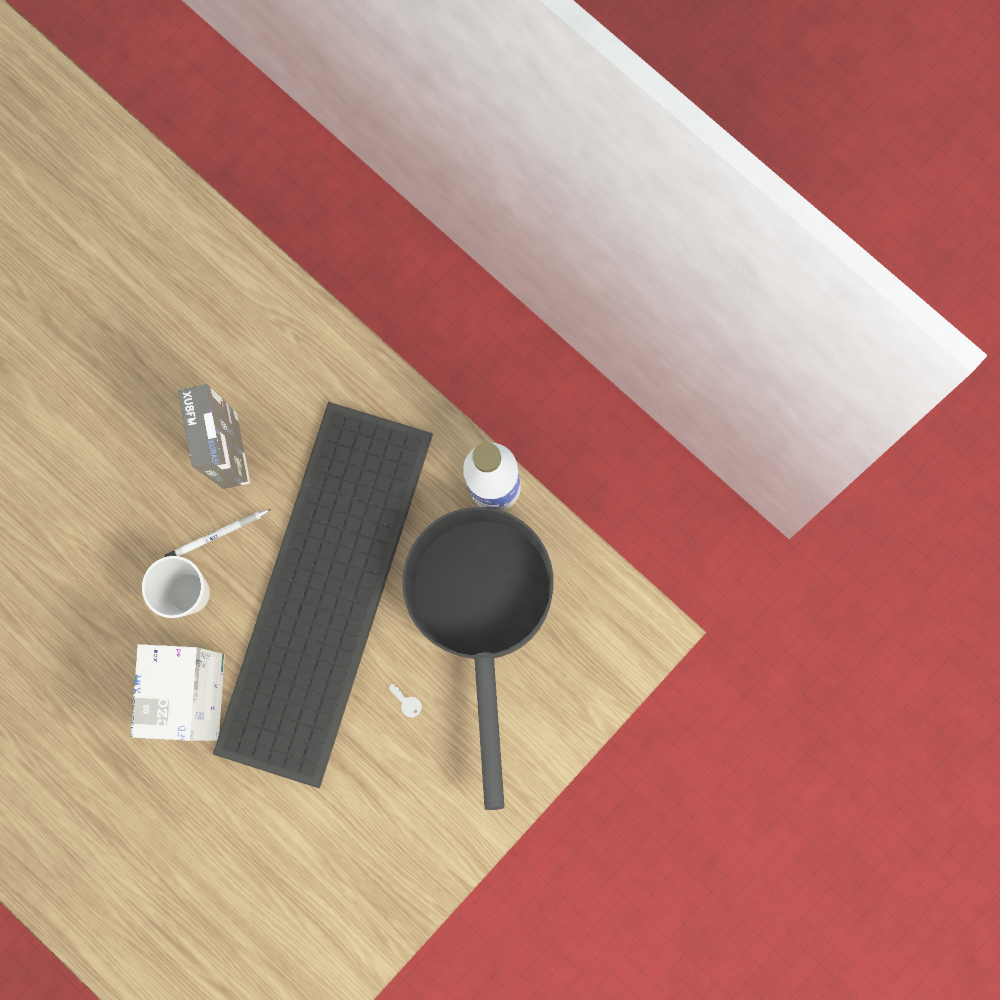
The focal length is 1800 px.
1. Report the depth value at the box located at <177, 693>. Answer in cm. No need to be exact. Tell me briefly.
Approximately 195 centimetres.
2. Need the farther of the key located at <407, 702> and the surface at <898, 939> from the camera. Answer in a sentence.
It would be the surface at <898, 939>.
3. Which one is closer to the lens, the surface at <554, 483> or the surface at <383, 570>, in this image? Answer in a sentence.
The surface at <383, 570> is in front.
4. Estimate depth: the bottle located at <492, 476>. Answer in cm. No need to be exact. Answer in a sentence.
It's 194 centimetres away.
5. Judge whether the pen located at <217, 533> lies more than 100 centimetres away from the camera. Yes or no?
yes
